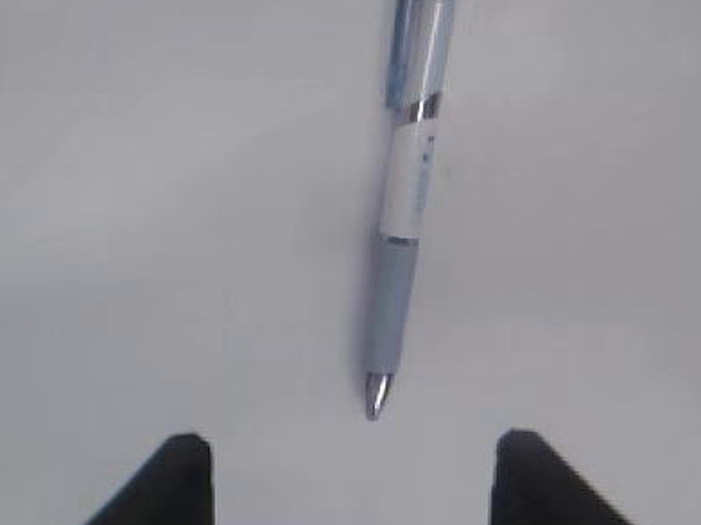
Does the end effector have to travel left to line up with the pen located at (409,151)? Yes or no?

No.

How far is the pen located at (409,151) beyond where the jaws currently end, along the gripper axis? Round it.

Along the gripper's pointing direction, the pen located at (409,151) lies ahead of the fingertips by 13 cm.

